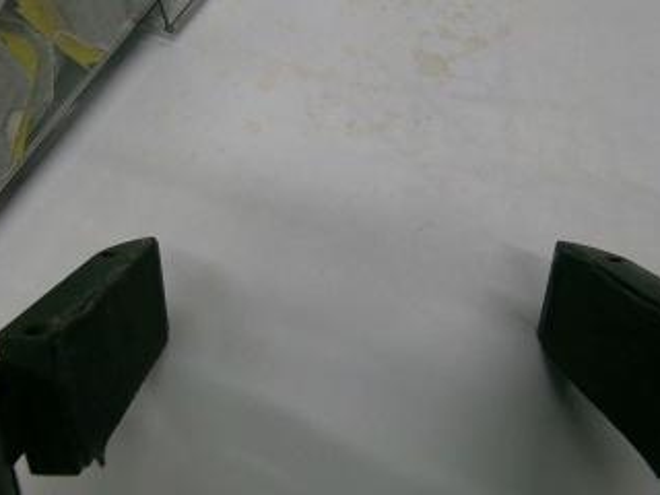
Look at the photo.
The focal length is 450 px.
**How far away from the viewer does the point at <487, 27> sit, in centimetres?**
About 16.0 cm.

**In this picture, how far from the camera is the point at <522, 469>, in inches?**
Estimated at 3.8 in.

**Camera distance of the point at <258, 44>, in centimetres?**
That's 15.3 cm.

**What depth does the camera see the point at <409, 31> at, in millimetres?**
I'd estimate 158 mm.

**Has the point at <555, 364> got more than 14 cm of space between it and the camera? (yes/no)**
no

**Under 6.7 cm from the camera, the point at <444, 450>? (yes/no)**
no

